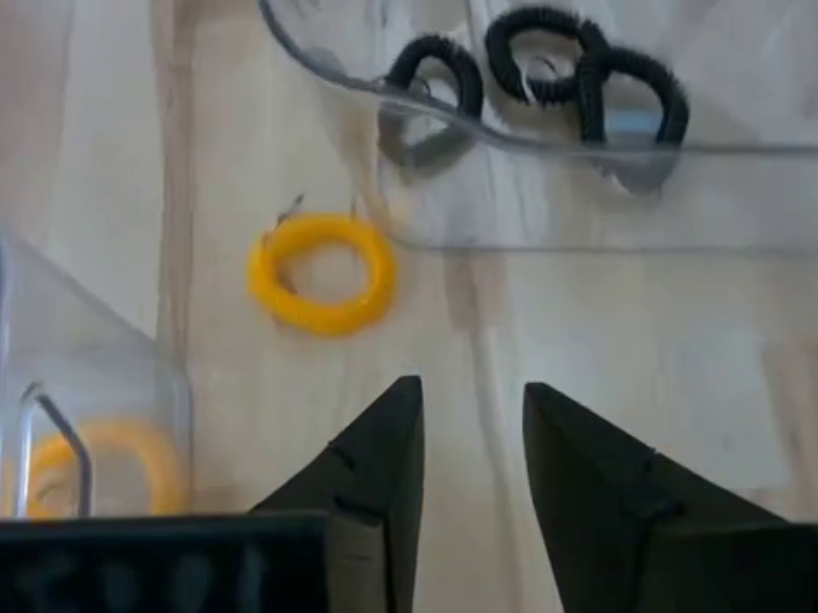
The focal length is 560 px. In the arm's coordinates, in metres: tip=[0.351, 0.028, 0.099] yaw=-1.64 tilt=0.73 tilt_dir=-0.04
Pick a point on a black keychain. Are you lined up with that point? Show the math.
Black keychain: at (422, 153)
Going straight down, the gripper lands at: (468, 459)
Offset right in the image ≈ -0.016 m
Offset up in the image ≈ 0.120 m
Image right, in the arm's axes = (cos(yaw), sin(yaw)) = (cos(-1.64), sin(-1.64)) = (-0.069, -0.998)
Image up, in the arm's axes = (-sin(yaw), cos(yaw)) = (0.998, -0.069)
Move = offset right × image right + offset up × image up = -0.016 × (-0.069, -0.998) + 0.120 × (0.998, -0.069) = (0.121, 0.008) m
Goal = tip + move = (0.351, 0.028) + (0.121, 0.008) = (0.472, 0.036) m
Length of the move = √(0.121² + 0.008²) = 0.121 m
Lined up (within 0.02 m)? 0.121 ≥ 0.02, so no
